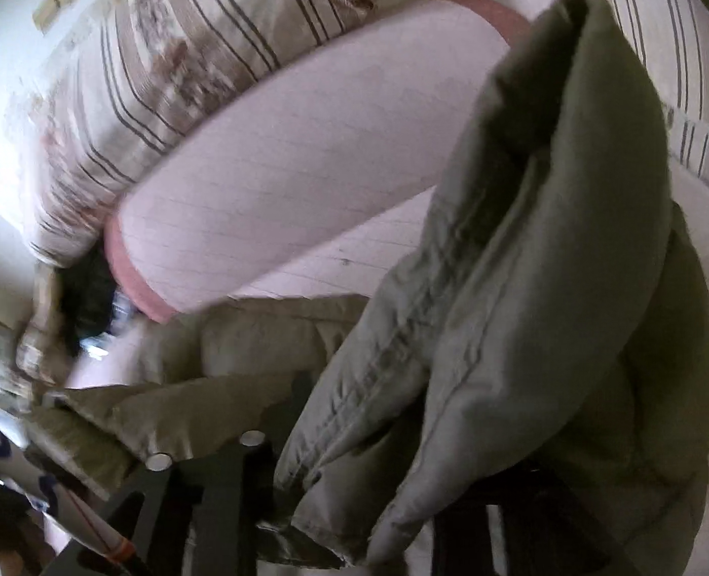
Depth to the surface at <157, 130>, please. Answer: It's 32.1 cm away.
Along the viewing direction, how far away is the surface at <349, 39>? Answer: 30.8 cm, roughly.
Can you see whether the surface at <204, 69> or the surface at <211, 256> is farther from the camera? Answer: The surface at <211, 256>, I'd say.
